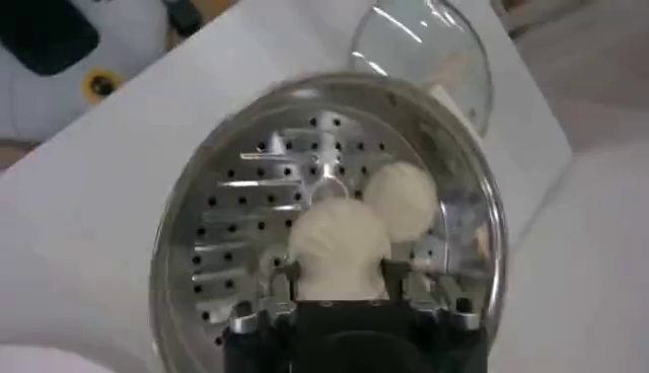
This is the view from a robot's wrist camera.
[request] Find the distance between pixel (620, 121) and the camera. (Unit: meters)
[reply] I'd say 0.693 meters.
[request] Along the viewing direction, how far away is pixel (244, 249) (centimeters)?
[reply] About 28.0 centimeters from the camera.
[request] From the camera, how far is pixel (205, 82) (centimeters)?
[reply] 41.8 centimeters.
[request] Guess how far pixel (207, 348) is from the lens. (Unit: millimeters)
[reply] Maybe 264 millimeters.
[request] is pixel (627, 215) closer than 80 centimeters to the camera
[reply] Yes.
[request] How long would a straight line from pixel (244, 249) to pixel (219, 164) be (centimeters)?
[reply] I get 7.4 centimeters.
